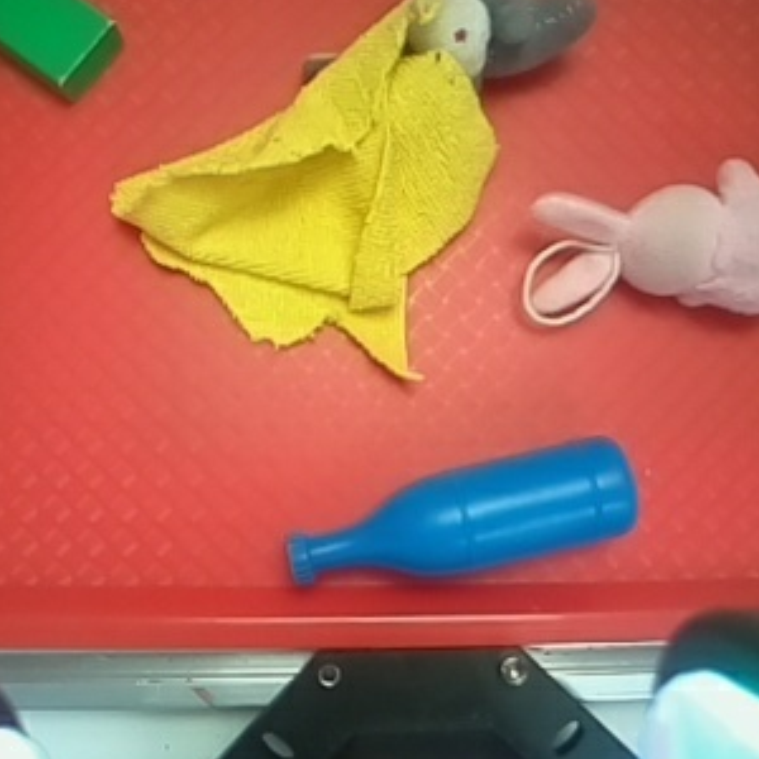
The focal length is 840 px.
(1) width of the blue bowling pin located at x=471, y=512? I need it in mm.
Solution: About 33 mm.
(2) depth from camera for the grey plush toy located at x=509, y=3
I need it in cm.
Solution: Close to 25.4 cm.
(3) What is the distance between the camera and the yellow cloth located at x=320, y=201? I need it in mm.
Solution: The depth is 266 mm.
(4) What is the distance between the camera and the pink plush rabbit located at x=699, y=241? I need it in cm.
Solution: The pink plush rabbit located at x=699, y=241 sits about 25.9 cm away.
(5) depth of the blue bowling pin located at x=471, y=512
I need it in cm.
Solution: It's about 25.5 cm away.
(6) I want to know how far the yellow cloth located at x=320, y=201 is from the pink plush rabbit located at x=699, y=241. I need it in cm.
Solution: Roughly 12.0 cm in a straight line.
